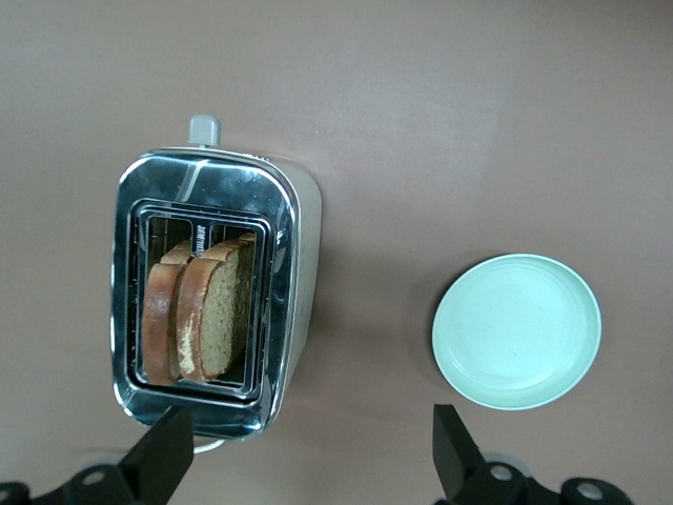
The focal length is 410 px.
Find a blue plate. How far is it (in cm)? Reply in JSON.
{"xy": [517, 325], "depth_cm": 50.1}
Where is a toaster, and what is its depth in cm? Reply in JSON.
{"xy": [204, 195], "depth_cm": 31.4}
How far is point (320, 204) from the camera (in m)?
0.471
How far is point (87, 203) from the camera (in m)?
0.511
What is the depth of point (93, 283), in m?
0.532
